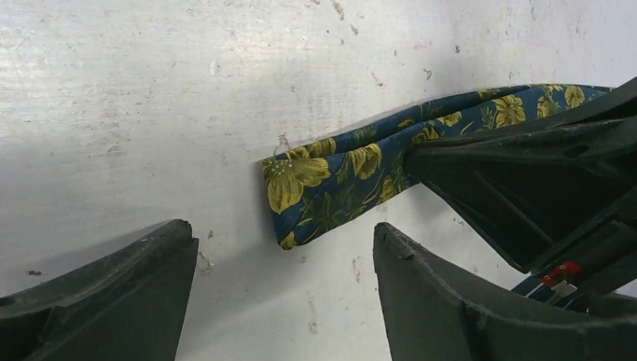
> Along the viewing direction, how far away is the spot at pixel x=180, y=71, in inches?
Depth: 5.7 inches.
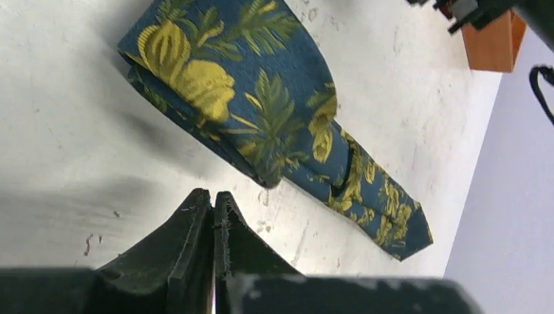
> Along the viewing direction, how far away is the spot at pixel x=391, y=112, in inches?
Depth: 15.2 inches.
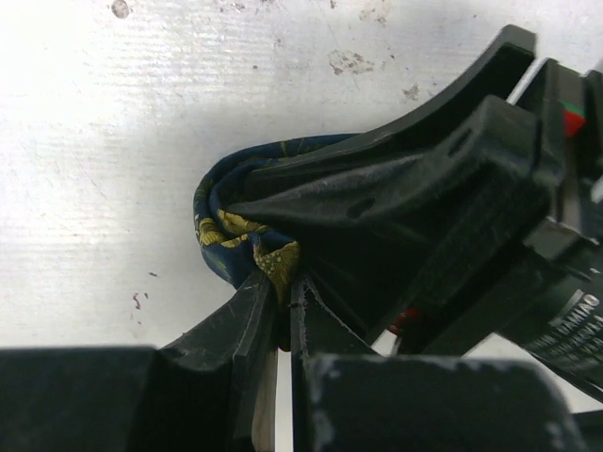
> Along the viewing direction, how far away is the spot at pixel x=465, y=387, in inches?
Depth: 1.2 inches.
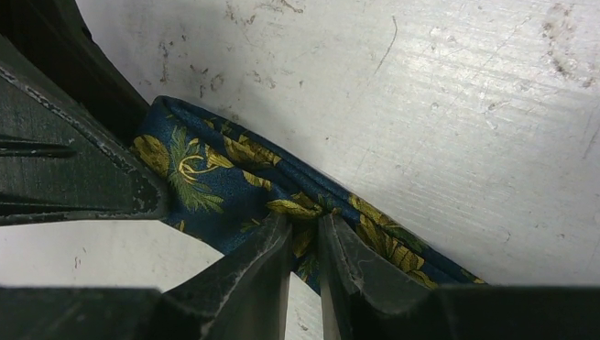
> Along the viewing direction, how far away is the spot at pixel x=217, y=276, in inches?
Depth: 3.4 inches.
